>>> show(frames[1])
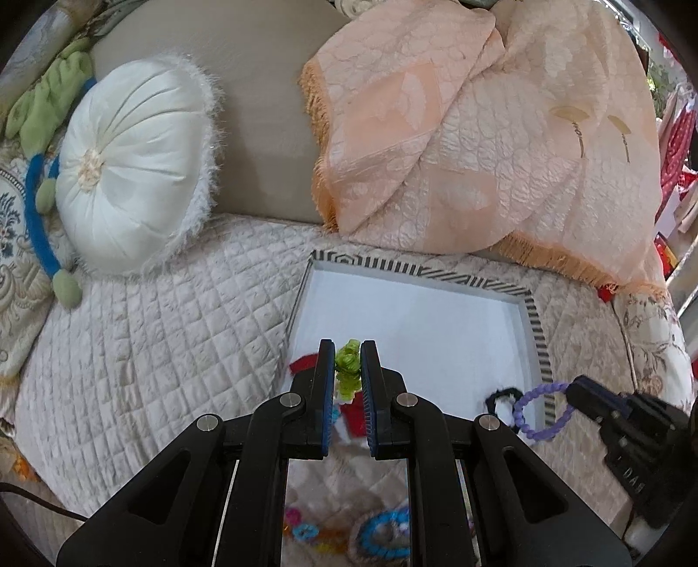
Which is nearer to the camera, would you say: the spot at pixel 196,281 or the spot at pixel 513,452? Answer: The spot at pixel 513,452
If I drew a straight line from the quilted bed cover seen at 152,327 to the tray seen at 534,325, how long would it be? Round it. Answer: 0.53 m
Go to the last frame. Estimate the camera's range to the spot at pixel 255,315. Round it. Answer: 0.33 m
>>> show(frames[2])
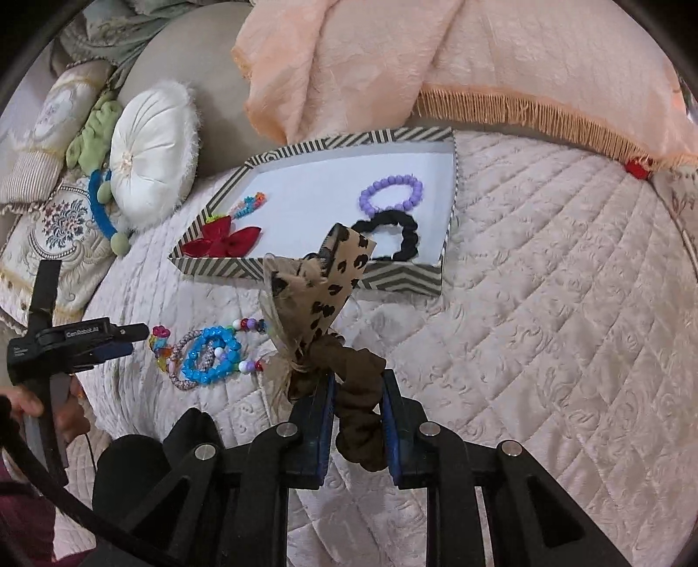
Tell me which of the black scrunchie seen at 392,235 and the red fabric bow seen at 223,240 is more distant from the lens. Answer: The red fabric bow
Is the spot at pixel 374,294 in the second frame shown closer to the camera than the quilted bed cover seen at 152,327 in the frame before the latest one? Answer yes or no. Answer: Yes
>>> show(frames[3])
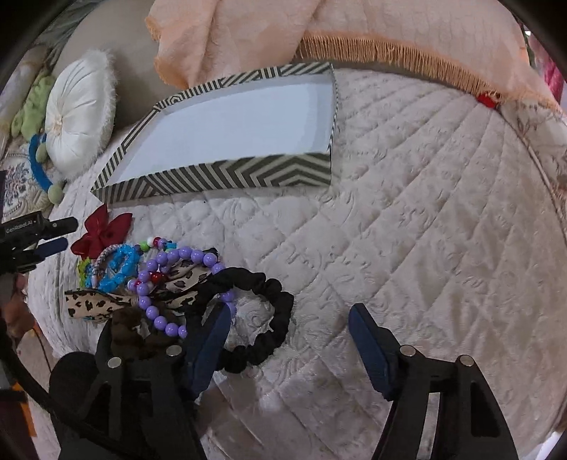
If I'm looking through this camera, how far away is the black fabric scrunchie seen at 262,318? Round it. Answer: 0.13 m
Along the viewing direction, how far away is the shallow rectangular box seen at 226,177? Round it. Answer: 0.17 m
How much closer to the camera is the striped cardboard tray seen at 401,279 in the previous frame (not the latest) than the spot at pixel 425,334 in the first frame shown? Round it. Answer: 0.14 m
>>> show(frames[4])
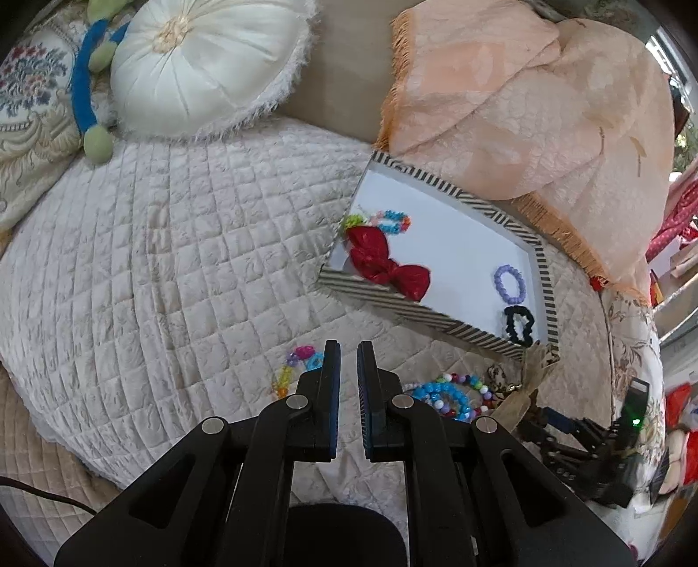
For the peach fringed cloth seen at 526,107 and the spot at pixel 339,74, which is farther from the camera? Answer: The spot at pixel 339,74
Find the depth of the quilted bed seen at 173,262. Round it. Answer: 0.24 m
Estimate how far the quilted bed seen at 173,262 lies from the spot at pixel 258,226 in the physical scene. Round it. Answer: 0.11 m
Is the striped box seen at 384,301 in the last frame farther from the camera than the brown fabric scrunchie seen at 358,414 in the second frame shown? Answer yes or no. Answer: Yes
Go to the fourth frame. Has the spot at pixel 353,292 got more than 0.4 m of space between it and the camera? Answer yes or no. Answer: No
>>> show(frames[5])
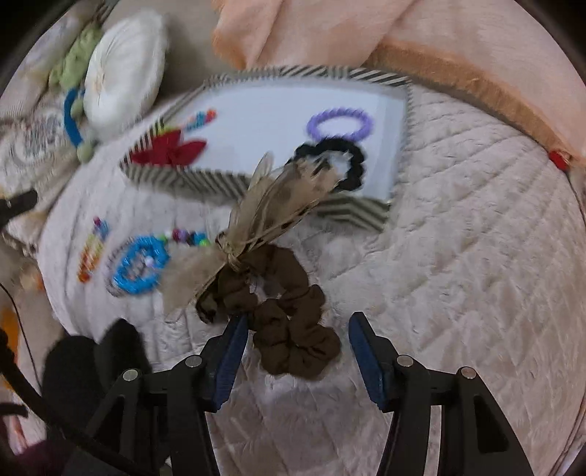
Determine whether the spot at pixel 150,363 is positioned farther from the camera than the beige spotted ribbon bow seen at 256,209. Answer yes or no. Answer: Yes
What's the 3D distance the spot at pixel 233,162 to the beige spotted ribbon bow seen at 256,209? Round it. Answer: 0.13 m
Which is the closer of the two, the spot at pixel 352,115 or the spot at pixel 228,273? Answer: The spot at pixel 228,273
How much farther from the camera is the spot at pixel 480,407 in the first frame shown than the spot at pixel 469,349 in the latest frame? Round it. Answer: 0.16 m
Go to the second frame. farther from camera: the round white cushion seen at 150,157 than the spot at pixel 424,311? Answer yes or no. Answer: Yes
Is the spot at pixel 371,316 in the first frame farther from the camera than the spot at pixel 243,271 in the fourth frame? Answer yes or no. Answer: Yes
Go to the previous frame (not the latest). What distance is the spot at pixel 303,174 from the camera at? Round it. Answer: 0.36 m
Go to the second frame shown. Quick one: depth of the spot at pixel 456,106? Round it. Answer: 0.27 m
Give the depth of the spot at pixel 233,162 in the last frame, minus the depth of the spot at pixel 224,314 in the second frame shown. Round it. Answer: -0.04 m
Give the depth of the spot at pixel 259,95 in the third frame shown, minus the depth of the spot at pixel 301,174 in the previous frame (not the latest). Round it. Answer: -0.09 m
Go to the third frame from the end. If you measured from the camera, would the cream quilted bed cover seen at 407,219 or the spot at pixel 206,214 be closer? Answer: The cream quilted bed cover seen at 407,219
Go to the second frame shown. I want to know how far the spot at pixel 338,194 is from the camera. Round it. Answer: 0.29 m
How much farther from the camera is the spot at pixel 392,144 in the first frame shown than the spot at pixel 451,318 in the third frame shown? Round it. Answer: 0.20 m
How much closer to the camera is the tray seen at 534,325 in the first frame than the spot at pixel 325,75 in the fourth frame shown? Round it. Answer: 0.08 m
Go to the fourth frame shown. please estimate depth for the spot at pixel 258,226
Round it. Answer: 0.29 m
